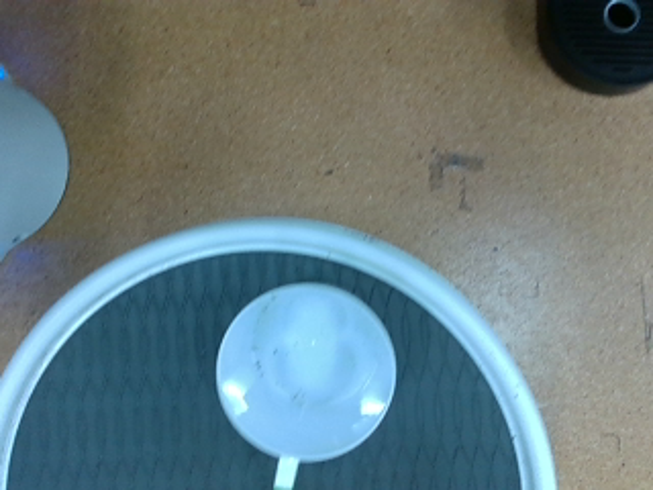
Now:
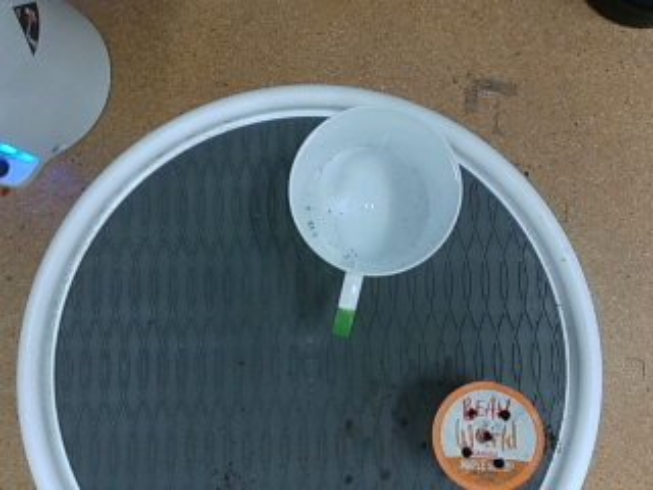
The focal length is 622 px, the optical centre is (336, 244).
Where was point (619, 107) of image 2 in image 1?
[589, 178]
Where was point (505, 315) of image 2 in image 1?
[459, 447]
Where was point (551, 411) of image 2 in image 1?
out of view
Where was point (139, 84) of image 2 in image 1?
[98, 169]
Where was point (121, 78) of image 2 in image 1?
[79, 163]
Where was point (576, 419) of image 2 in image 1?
out of view
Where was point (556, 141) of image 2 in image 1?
[524, 216]
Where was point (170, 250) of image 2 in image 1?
[115, 391]
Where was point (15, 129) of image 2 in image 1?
out of view
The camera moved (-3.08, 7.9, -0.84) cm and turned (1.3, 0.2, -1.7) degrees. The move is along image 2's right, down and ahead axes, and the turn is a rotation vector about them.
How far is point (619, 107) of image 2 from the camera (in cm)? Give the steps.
In image 1: (589, 178)
Lens distortion: small
With the camera's turn undone = (589, 178) rotated by (-1.3, -0.2, 1.7) degrees = (588, 200)
Parallax in y = 200 − 107 = 93 px
Pixels from centre = 200 − 244 = -44 px
Depth = (focal length × move down − pixels from centre × move ahead) ÷ parallax = (622 × 7.9 − (-44) × (-0.84)) ÷ 93 = (4913.8 − 36.96) ÷ 93 = 4876.84 ÷ 93 = 52.4 cm
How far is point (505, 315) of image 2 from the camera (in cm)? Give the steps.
In image 1: (459, 447)
Lens distortion: small
With the camera's turn undone = (459, 447) rotated by (-1.3, -0.2, 1.7) degrees = (451, 466)
Parallax in y = 466 − 315 = 151 px
Pixels from centre = 466 − 244 = 222 px
Depth = (focal length × move down − pixels from centre × move ahead) ÷ parallax = (622 × 7.9 − 222 × (-0.84)) ÷ 151 = (4913.8 − (-186.48)) ÷ 151 = 5100.28 ÷ 151 = 33.8 cm
